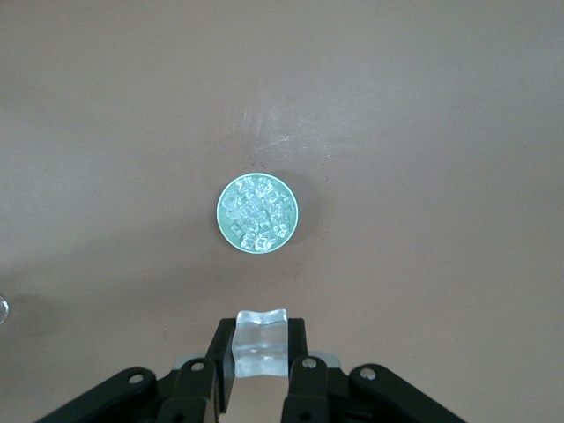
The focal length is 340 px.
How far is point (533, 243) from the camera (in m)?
0.623
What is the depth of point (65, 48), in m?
0.571
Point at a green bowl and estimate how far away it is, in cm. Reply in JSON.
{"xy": [226, 222], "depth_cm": 57.2}
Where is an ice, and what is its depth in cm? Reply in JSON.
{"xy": [259, 347], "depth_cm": 14.0}
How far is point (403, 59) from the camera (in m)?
0.574
